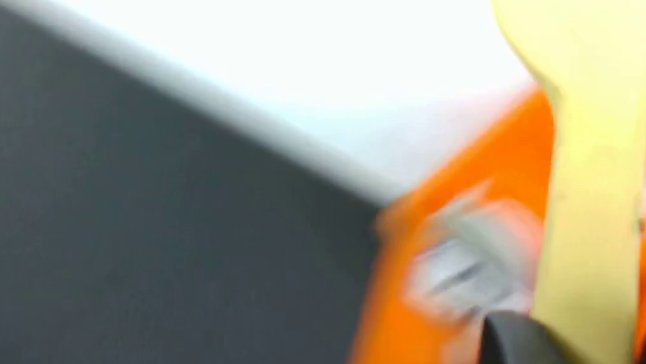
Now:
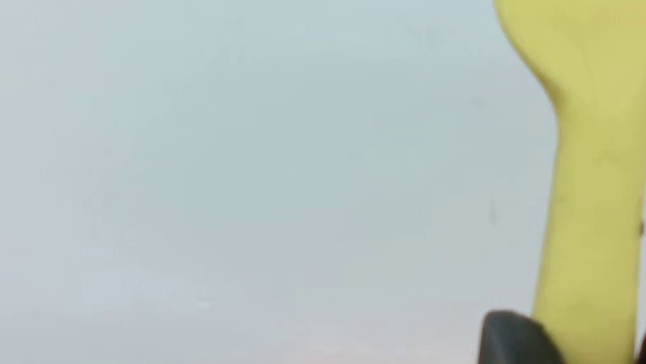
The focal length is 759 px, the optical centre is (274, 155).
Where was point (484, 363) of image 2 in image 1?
on the gripper
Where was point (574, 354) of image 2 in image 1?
moved
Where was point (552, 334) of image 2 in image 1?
on the gripper
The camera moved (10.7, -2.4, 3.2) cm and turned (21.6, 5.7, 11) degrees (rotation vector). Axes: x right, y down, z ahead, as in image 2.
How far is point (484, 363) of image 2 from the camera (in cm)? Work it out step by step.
Match in image 1: it moves with the camera, so can't triangulate
Depth by eye ≈ 11.2 cm
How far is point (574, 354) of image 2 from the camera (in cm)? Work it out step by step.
Match in image 1: it moved, so can't triangulate
Depth by eye ≈ 11.3 cm
